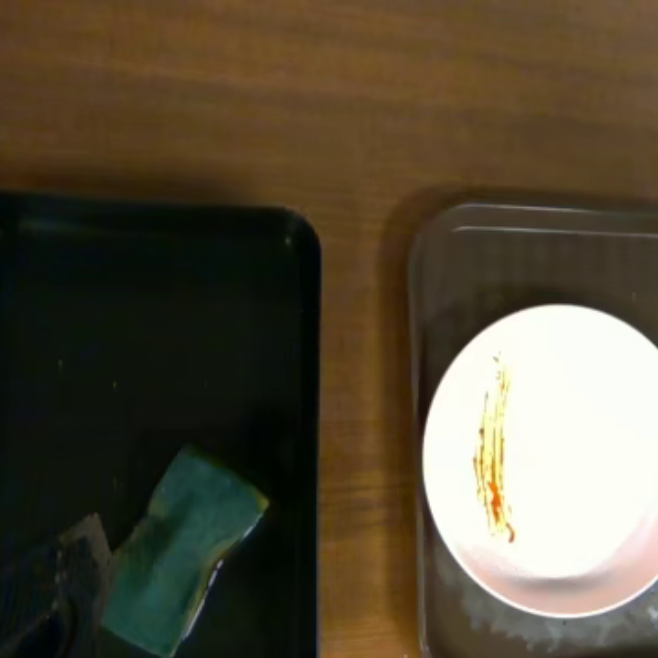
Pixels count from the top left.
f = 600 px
Say whether the sponge at [205, 510] is less than 0.1 meters from the pincer tips. Answer yes or no.
Answer:
No
